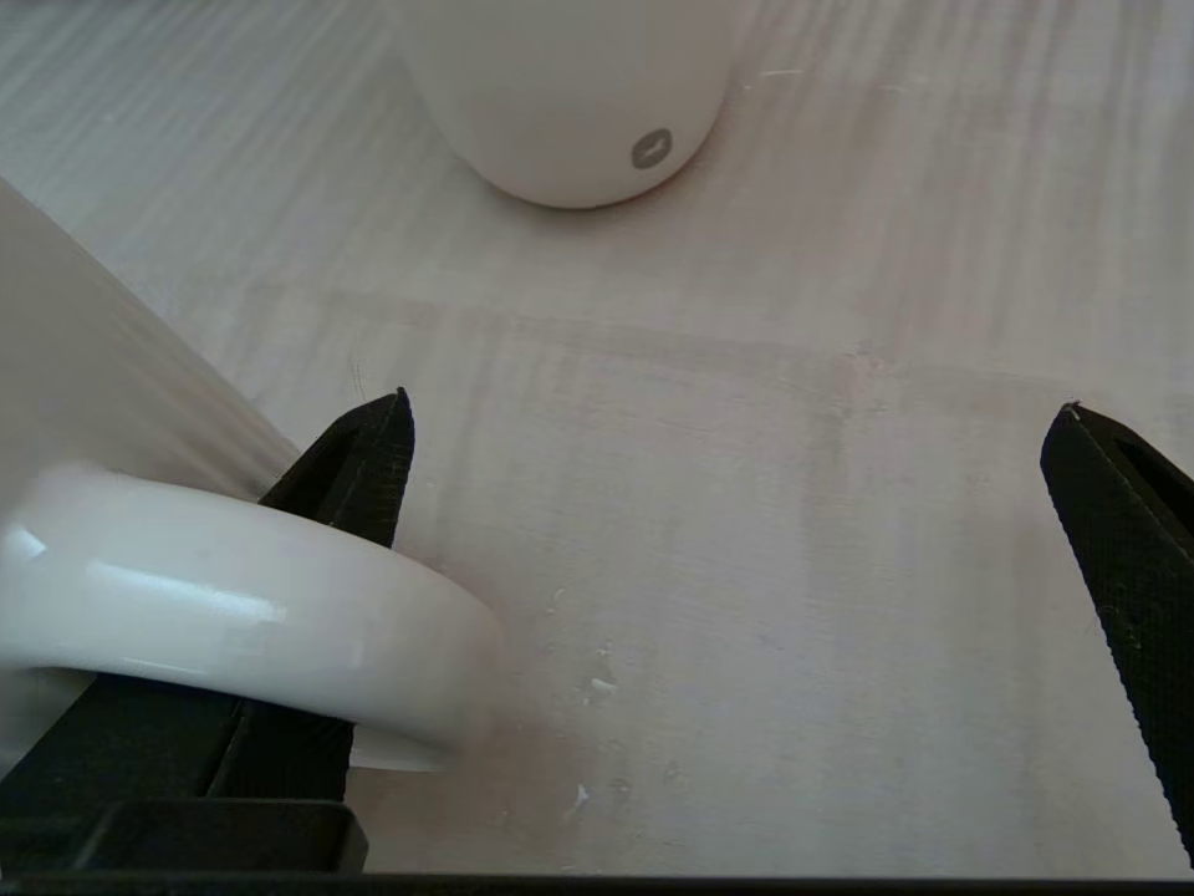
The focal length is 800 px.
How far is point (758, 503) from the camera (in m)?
0.153
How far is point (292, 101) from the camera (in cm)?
20.8
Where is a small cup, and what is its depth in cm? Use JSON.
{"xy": [576, 100], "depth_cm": 15.6}
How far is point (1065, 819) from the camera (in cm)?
12.5
